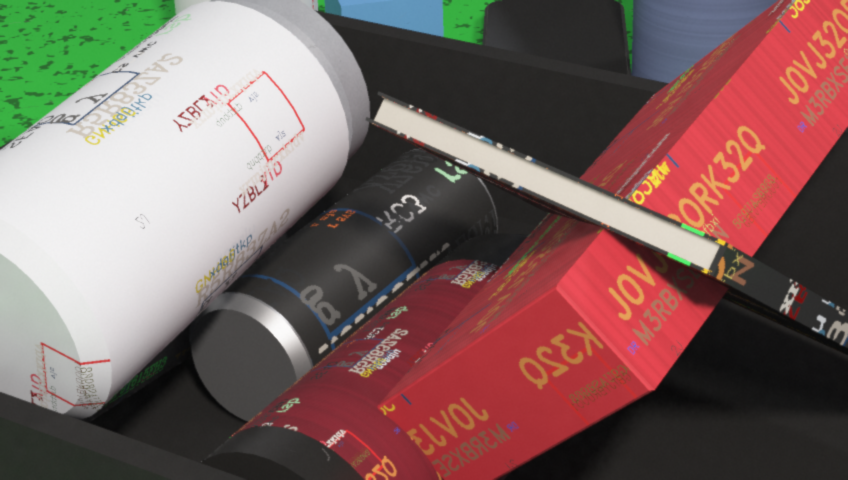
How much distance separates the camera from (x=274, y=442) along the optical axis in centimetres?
53.1

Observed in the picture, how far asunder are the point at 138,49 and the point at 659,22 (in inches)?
12.72

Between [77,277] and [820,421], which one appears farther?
[820,421]

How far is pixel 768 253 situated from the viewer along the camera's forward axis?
724 millimetres

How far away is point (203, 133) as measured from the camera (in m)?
0.58

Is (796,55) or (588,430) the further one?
(588,430)

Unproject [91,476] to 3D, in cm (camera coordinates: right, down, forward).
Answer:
(-9.4, 6.7, 52.7)

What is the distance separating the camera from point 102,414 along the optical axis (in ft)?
2.19

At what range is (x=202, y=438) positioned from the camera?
0.65 metres

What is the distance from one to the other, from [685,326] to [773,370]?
189mm

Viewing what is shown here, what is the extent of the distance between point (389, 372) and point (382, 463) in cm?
3.6

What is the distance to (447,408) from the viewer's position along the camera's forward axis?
0.53 metres

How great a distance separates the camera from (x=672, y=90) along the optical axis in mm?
639

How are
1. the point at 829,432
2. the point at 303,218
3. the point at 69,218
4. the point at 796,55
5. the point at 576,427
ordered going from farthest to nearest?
the point at 303,218
the point at 829,432
the point at 796,55
the point at 69,218
the point at 576,427

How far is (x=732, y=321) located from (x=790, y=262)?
3.5cm

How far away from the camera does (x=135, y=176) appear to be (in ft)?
1.83

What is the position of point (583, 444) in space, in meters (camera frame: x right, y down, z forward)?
(0.055, 0.070, 0.641)
